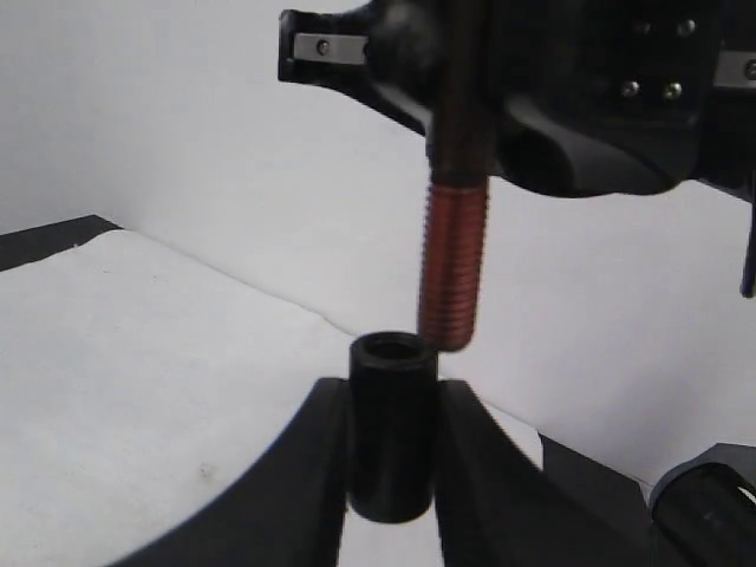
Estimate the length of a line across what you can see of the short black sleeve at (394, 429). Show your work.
True size ≈ 3.6 cm
Edges: (394, 332), (394, 523)
Size in the image = 523 - 332 = 191 px
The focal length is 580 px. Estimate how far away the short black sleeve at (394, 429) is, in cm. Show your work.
Distance from the camera = focal length × true size / size in the image = 580 × 3.6 / 191 = 10.9 cm
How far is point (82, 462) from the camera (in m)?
0.413
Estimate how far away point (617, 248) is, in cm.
59.7
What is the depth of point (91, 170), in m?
0.760
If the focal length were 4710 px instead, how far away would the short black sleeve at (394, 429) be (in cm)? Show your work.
Distance from the camera = focal length × true size / size in the image = 4710 × 3.6 / 191 = 88.8 cm
